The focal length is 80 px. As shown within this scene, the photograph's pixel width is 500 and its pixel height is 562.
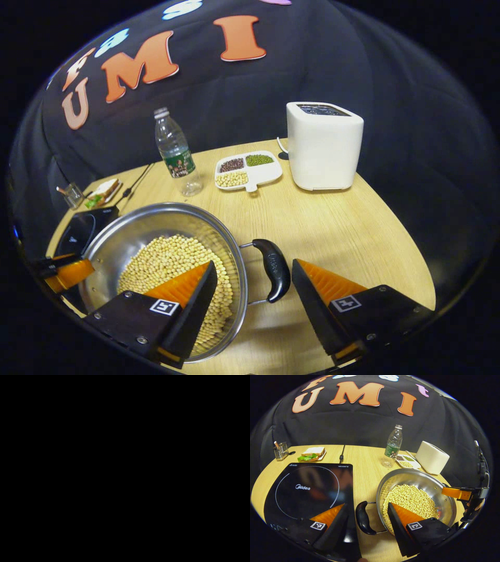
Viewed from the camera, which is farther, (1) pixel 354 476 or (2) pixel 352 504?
(1) pixel 354 476

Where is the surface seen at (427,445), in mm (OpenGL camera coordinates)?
(338, 164, -441)

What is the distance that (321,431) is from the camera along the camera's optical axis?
500mm

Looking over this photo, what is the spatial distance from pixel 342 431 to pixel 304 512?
62.8 cm

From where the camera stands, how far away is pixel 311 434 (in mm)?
485

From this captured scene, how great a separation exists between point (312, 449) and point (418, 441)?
35.29 inches

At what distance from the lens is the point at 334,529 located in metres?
0.062

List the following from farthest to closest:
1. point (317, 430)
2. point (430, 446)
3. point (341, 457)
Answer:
point (317, 430)
point (430, 446)
point (341, 457)

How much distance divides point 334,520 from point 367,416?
2.205ft

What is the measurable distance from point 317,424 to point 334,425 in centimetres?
15.5

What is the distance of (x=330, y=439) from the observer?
56.3cm

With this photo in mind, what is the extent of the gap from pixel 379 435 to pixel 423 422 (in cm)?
48.8

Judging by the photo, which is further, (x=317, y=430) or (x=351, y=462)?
(x=317, y=430)

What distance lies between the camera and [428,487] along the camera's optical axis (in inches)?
10.15

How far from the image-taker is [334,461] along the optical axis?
356mm

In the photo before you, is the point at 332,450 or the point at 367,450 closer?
the point at 332,450

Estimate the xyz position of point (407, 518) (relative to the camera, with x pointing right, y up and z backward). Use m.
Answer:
(0.048, -0.078, -0.089)

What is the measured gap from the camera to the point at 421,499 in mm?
235

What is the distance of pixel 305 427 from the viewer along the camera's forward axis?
42.4 centimetres

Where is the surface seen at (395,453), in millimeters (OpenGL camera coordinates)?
(89, 74, -353)

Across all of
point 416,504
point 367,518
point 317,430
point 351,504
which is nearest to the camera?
point 367,518

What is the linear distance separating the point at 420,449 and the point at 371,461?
375 millimetres

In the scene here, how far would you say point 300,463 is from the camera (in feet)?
0.737
